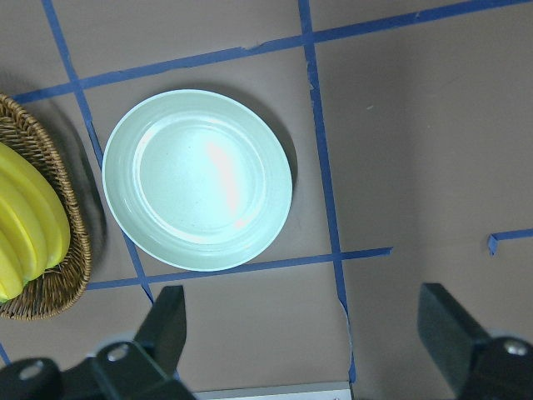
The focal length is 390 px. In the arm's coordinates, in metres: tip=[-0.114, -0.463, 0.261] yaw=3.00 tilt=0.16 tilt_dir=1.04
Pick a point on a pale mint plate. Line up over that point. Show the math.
Pale mint plate: pixel (196, 172)
Going straight down, the gripper lands at: (304, 148)
Offset right in the picture ~ -0.114 m
Offset up in the picture ~ -0.023 m
Picture right, in the arm's axes = (cos(yaw), sin(yaw)) = (cos(3.00), sin(3.00)) = (-0.990, 0.141)
Picture up, in the arm's axes = (-sin(yaw), cos(yaw)) = (-0.141, -0.990)
Move = offset right * picture right + offset up * picture up = -0.114 * (-0.990, 0.141) + (-0.023) * (-0.141, -0.990) = (0.116, 0.007) m
Target = tip + move = (-0.114, -0.463) + (0.116, 0.007) = (0.002, -0.456) m
Length of the move = sqrt(0.116**2 + 0.007**2) = 0.116 m
Lined up to begin with (within 0.02 m)? 0.116 >= 0.02, so no
